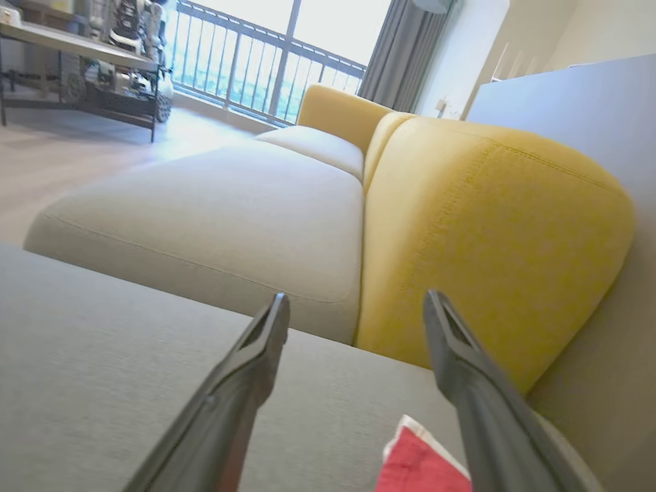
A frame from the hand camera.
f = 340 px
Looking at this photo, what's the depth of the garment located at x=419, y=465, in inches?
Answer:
8.5 in
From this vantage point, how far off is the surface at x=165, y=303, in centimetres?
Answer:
39.5 cm
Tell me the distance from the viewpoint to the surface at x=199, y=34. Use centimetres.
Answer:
359.2 cm
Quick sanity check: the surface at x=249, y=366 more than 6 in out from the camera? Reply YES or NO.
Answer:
NO
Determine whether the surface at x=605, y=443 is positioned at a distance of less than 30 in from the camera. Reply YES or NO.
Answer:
YES
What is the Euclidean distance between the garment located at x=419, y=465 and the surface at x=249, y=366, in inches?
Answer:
7.9 in
